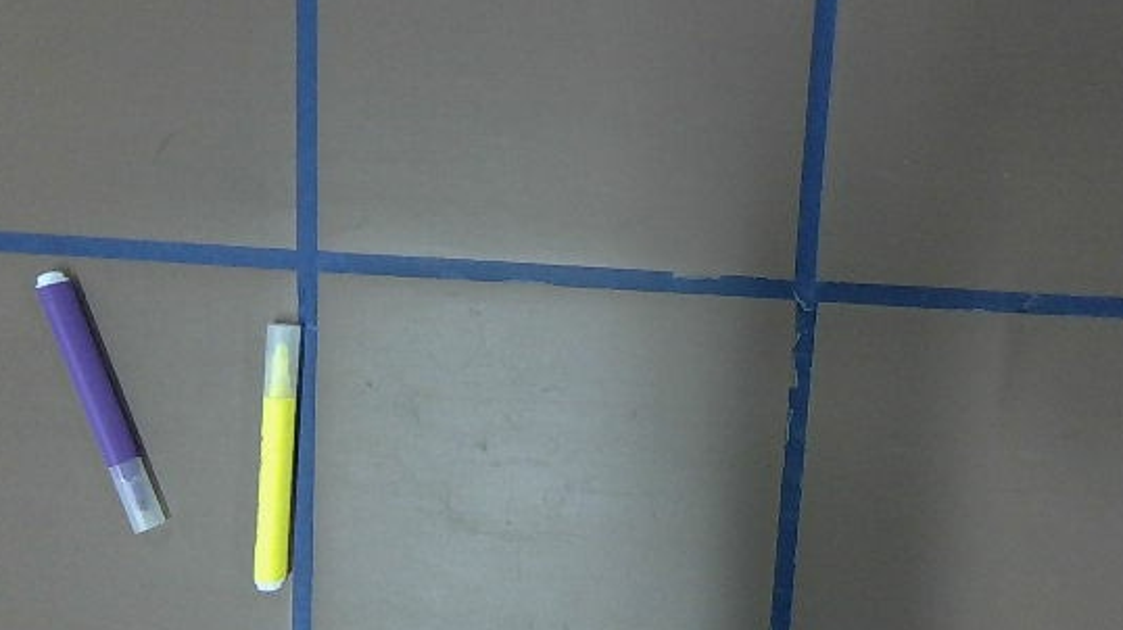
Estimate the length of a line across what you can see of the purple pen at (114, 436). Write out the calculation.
True size ≈ 13.4 cm
Opposite edges: (48, 271), (151, 527)
Size in pixels = sqrt((151 - 48)^2 + (527 - 271)^2) = 276 px
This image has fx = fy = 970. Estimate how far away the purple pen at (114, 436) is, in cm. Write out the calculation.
Depth = focal length * true size / size in pixels = 970 * 13.4 / 276 = 47.1 cm
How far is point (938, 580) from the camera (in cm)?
47.8
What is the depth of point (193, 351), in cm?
47.8
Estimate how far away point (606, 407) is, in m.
0.473
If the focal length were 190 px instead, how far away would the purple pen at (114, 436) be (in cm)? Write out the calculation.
Depth = focal length * true size / size in pixels = 190 * 13.4 / 276 = 9.2 cm
